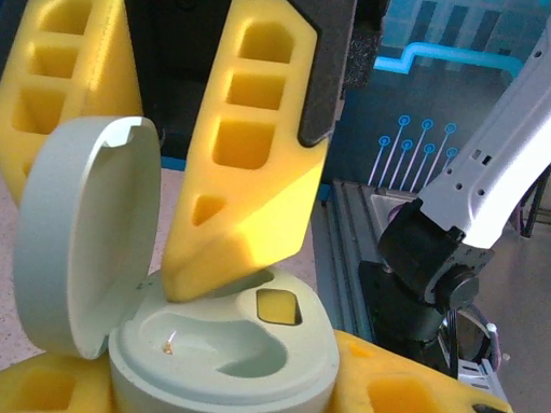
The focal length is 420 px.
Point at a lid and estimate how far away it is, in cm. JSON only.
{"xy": [60, 251], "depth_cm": 5.2}
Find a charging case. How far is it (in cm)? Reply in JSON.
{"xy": [223, 375], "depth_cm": 5.9}
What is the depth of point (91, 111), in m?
0.089
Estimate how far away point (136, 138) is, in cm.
8.3
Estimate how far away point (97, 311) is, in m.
0.072
